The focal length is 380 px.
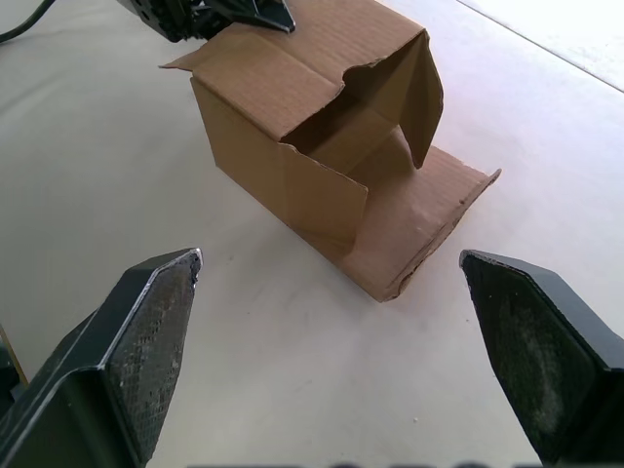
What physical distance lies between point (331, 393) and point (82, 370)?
135 millimetres

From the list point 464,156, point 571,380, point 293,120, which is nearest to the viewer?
point 571,380

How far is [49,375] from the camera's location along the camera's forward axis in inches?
2.17

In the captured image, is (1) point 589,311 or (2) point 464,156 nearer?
(1) point 589,311

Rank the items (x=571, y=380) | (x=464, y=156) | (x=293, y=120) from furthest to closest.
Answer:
1. (x=464, y=156)
2. (x=293, y=120)
3. (x=571, y=380)

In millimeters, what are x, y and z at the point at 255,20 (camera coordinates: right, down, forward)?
(-28, -105, 190)

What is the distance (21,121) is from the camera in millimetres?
254

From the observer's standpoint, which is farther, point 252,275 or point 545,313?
point 252,275

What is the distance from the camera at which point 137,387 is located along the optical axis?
0.214ft

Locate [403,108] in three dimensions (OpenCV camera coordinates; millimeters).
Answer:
(54, -73, 225)

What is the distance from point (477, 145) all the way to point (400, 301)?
11.5 centimetres

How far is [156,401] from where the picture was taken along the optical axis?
7.2 centimetres

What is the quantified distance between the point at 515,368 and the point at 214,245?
16.2 centimetres

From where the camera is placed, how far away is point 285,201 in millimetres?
195

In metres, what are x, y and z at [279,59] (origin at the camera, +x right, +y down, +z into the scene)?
(-0.015, -0.082, 0.181)

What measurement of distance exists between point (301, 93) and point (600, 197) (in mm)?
177

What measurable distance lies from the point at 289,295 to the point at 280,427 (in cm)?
5.9

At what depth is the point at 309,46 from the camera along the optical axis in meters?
0.18

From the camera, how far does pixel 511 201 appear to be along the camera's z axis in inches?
8.43

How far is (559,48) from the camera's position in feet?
0.88

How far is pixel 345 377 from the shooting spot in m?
0.17

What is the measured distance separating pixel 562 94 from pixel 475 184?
101mm

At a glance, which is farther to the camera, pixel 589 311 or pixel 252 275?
pixel 252 275
